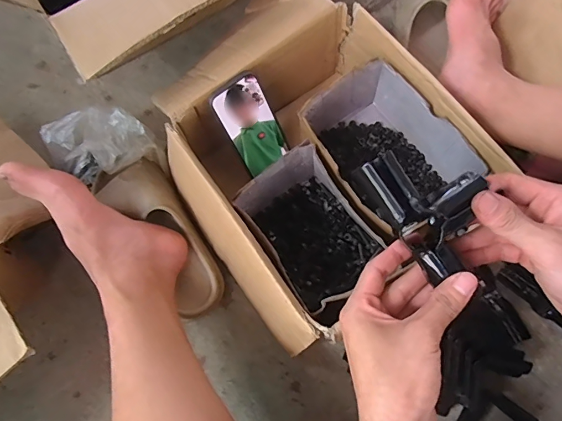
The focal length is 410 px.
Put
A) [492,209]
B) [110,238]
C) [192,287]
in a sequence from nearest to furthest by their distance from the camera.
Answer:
[492,209] → [110,238] → [192,287]

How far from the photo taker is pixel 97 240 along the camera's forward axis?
463 millimetres

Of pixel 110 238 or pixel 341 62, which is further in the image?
pixel 341 62

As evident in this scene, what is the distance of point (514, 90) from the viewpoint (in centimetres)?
50.0

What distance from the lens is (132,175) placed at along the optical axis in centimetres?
54.8

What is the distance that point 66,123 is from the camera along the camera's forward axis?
1.894 feet

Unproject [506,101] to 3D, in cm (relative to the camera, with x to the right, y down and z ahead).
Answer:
(27.5, -13.3, 49.9)

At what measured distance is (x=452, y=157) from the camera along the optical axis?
20.86 inches

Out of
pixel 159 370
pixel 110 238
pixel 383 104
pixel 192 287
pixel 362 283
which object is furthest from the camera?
pixel 383 104

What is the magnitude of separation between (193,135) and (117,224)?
14.6 centimetres

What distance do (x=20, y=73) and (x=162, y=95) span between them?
0.299 metres

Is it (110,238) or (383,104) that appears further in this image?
(383,104)

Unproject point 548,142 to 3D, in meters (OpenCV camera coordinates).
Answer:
(0.312, -0.080, 0.478)

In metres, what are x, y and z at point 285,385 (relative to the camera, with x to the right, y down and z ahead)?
(0.006, 0.225, 0.525)

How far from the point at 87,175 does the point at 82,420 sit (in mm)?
326

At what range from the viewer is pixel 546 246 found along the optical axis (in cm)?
27.3

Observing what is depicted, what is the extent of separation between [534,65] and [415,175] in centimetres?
21.0

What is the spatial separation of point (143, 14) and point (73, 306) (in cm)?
39.9

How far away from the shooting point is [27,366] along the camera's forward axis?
54.0 cm

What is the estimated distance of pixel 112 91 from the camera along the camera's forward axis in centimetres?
66.8

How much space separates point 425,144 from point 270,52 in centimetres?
24.6

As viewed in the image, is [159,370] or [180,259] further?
[180,259]

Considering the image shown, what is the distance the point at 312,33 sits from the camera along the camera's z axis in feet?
1.788
